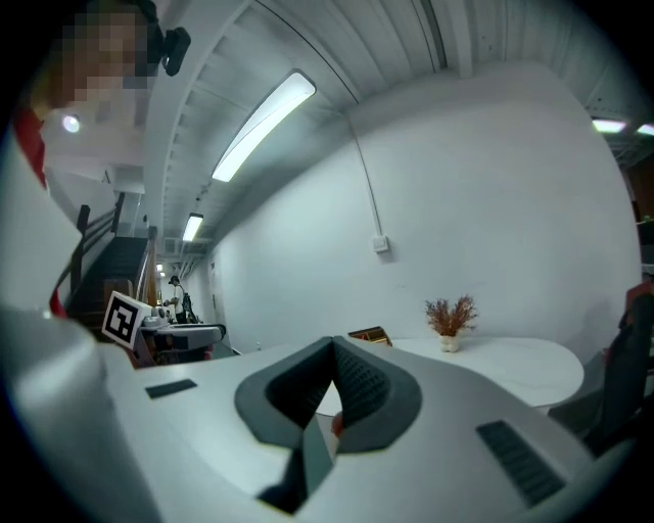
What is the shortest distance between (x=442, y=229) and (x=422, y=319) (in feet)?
1.70

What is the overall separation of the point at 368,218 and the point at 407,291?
526 millimetres

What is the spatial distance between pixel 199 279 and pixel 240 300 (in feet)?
11.48

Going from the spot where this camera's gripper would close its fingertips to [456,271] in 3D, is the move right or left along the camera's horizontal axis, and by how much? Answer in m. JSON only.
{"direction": "right", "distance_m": 0.673}

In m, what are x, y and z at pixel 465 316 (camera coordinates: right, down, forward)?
(0.596, 0.253, 0.526)

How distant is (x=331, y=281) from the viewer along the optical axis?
3.770ft

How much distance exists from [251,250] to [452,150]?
7.302ft

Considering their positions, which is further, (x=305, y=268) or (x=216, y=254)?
(x=216, y=254)

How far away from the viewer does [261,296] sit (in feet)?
5.74

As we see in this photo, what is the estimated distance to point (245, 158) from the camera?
1096mm

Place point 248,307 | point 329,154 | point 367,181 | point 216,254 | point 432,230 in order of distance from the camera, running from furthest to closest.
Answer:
point 216,254
point 248,307
point 329,154
point 367,181
point 432,230

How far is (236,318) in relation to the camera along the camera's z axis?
2248 millimetres

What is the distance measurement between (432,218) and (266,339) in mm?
2083

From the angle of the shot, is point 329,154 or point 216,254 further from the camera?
point 216,254

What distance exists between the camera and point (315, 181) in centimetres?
127.5

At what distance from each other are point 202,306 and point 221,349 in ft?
7.77

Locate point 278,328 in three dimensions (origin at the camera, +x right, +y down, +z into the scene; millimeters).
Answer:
(-571, 761, 1549)

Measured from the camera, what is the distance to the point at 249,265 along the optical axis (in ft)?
6.33

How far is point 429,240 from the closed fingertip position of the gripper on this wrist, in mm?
877

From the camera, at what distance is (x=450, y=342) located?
54.7 cm

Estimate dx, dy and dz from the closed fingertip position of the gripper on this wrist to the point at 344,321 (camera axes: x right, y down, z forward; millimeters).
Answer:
(111, 404, 970)

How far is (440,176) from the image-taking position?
711mm

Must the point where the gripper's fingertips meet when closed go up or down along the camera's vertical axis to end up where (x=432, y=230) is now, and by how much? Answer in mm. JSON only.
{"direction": "up", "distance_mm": 212}

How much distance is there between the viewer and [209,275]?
3.28 metres

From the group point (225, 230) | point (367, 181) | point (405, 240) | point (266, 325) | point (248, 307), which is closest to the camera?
point (405, 240)

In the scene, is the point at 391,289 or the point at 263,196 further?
the point at 263,196

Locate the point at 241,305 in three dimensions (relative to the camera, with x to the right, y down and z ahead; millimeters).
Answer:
(-1357, 717, 2099)
